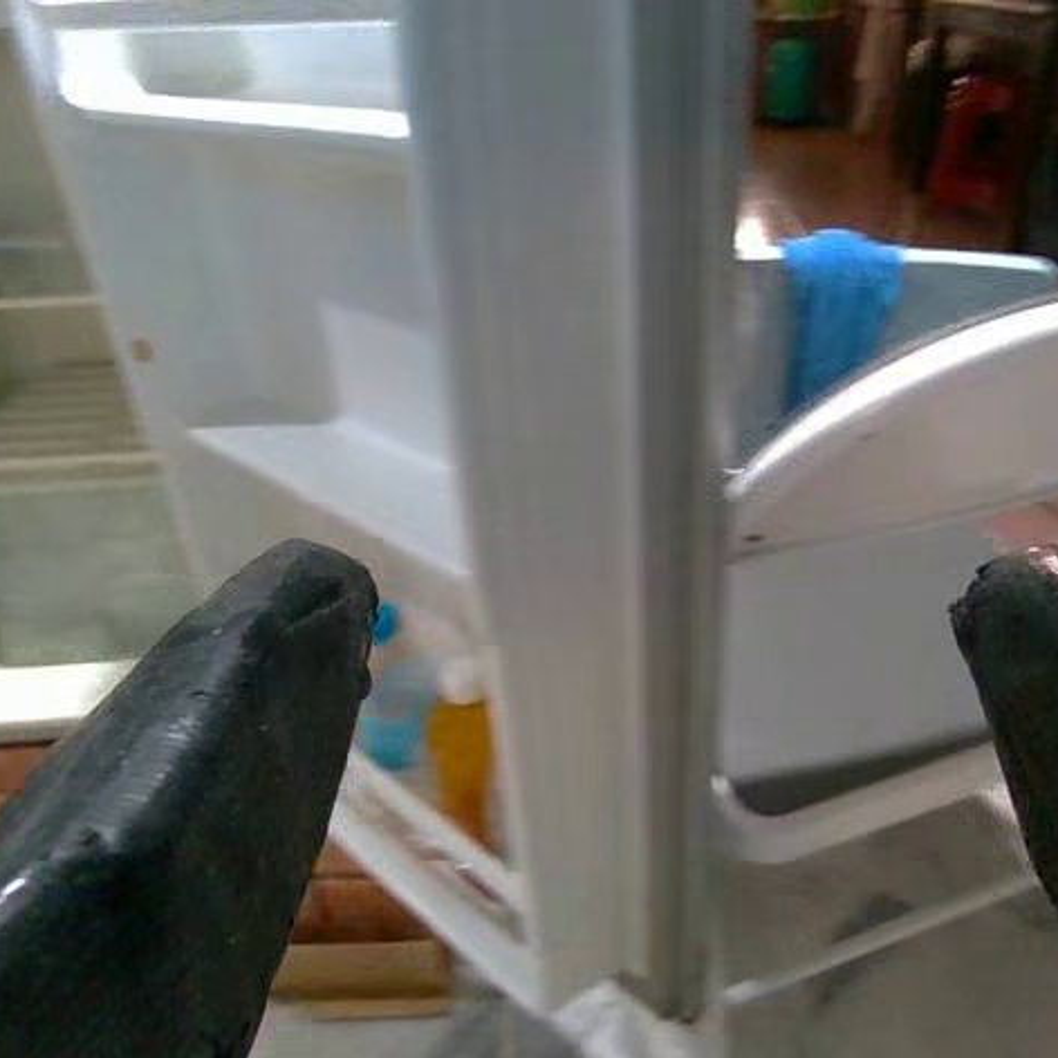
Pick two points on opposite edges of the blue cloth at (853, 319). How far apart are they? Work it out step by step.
Real span ≈ 8.2 cm
Edge pixels: (795, 320), (889, 319)
Span in the image = sqrt((889 - 795)^2 + (320 - 319)^2) = 94 px
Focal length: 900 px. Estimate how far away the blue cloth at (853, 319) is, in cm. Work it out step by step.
Depth = focal length * real span / span in the image = 900 * 8.2 / 94 = 78.5 cm
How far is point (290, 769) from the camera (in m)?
0.078
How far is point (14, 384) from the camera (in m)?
1.001
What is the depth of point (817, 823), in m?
0.576
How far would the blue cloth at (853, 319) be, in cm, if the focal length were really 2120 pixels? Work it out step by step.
Depth = focal length * real span / span in the image = 2120 * 8.2 / 94 = 184.9 cm
